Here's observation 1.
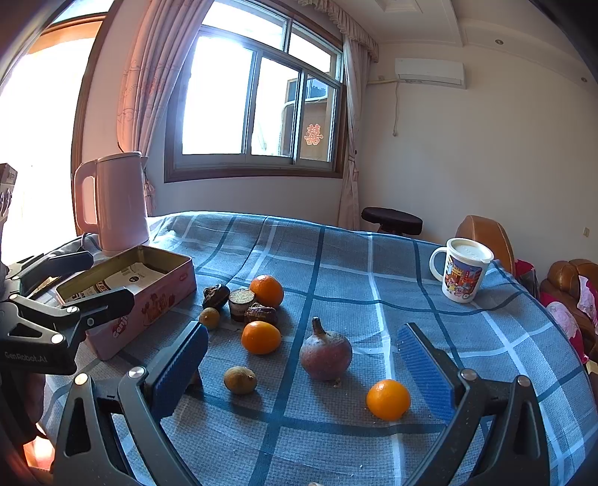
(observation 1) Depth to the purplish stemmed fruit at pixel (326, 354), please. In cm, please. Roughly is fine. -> 19
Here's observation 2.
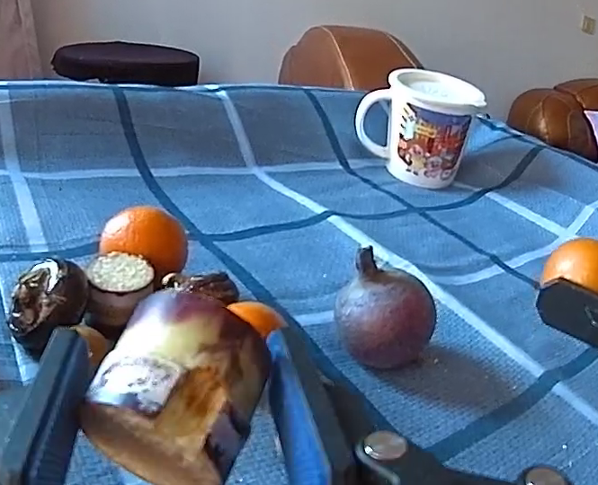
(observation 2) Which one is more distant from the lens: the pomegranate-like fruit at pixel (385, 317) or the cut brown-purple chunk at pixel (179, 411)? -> pomegranate-like fruit
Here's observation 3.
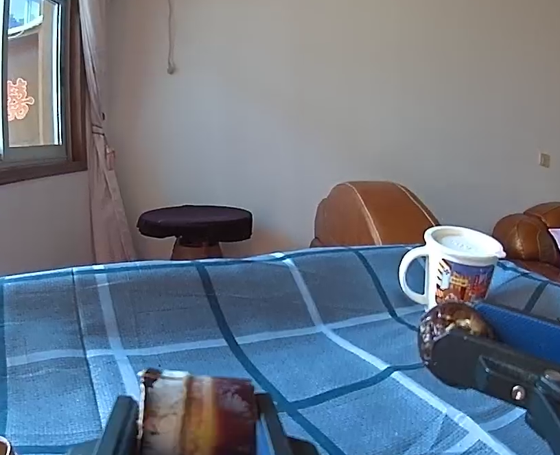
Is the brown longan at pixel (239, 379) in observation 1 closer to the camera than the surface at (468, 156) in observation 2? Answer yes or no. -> yes
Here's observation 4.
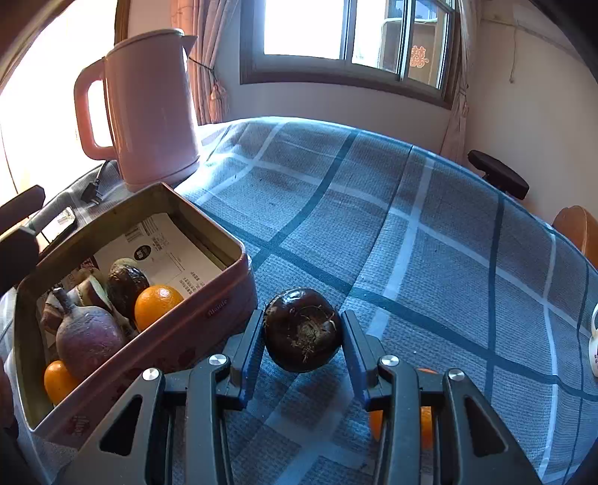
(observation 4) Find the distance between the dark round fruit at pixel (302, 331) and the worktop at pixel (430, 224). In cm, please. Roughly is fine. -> 19
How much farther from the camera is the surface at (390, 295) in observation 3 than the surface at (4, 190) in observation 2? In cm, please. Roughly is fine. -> 16
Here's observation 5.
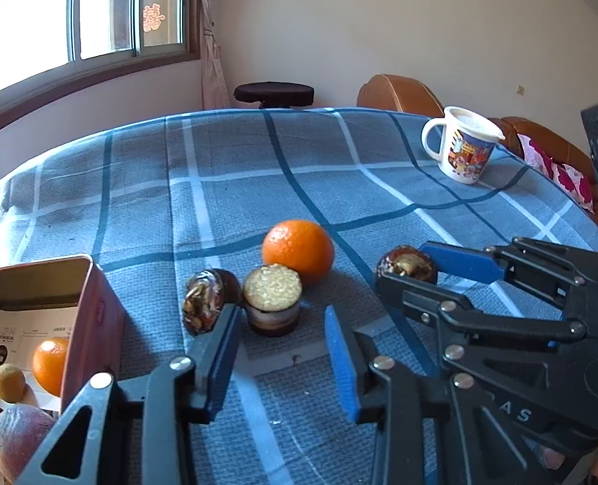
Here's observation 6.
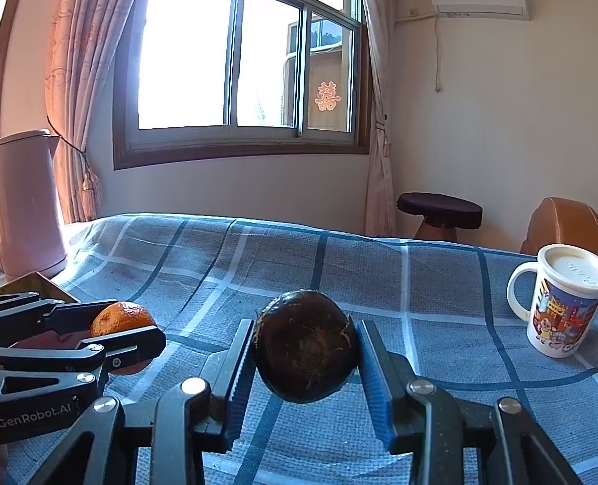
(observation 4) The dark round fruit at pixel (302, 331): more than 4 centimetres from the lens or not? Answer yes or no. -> yes
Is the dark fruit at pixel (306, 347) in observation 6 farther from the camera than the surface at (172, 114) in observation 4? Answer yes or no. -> no
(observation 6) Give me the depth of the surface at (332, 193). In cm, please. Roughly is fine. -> 210
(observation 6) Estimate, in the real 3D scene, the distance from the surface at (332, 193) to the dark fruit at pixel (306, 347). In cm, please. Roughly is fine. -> 205
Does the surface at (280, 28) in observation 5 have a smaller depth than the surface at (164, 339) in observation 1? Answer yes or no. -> no
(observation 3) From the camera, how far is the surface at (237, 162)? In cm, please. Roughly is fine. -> 255
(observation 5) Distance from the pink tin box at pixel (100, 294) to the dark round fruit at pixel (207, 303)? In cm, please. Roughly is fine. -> 7
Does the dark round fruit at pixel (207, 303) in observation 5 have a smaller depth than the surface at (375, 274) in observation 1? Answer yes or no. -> yes
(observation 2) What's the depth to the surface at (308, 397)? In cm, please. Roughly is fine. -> 10
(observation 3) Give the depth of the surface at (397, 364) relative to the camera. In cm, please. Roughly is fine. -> 36
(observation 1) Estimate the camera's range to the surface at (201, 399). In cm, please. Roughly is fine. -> 16
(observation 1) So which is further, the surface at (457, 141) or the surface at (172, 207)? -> surface at (457, 141)
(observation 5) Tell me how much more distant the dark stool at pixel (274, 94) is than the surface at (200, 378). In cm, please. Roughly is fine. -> 164
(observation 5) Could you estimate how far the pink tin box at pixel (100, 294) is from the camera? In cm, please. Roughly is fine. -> 12
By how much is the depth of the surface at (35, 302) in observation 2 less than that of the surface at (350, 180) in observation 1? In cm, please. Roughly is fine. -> 214
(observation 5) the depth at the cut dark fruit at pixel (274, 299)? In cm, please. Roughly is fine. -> 14
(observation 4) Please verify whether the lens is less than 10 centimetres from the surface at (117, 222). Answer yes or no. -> no
